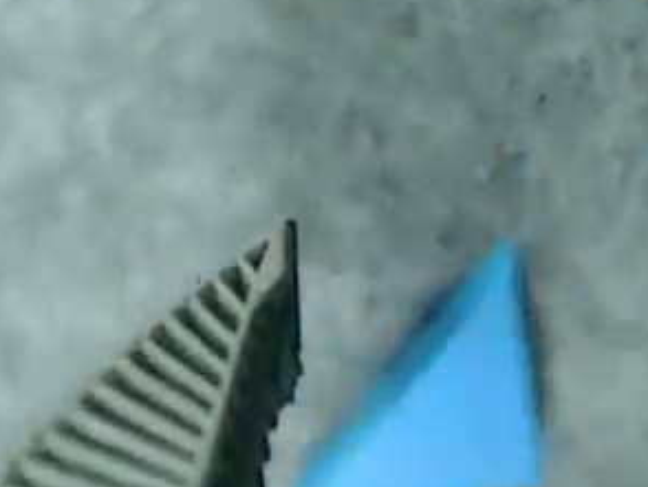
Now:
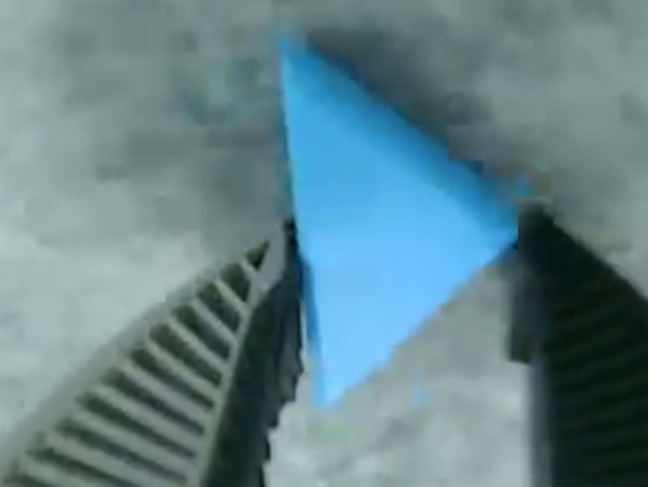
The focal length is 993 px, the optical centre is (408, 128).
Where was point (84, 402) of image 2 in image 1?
on the gripper
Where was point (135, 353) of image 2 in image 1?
on the gripper
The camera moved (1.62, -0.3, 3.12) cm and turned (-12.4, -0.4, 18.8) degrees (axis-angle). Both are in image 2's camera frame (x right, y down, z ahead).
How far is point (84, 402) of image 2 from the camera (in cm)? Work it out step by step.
In image 1: it moves with the camera, so can't triangulate
Depth ≈ 9.3 cm
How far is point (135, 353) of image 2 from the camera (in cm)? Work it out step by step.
In image 1: it moves with the camera, so can't triangulate
Depth ≈ 9.9 cm
